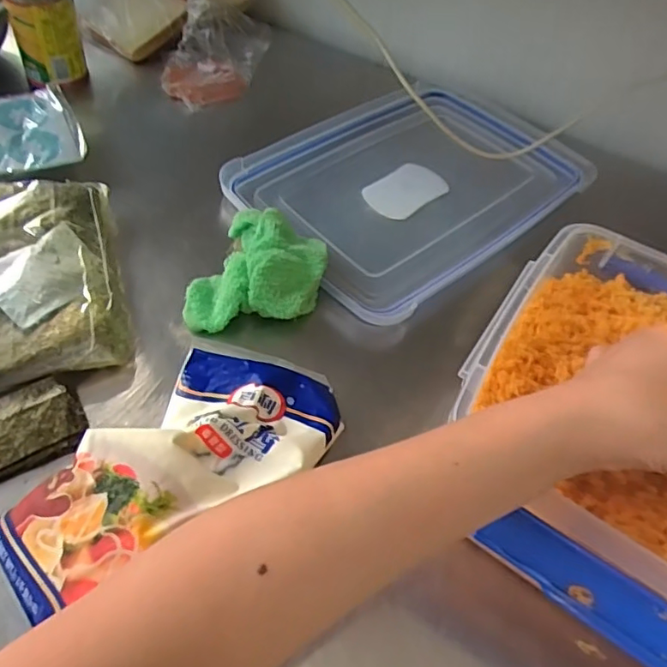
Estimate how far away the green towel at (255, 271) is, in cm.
46.9
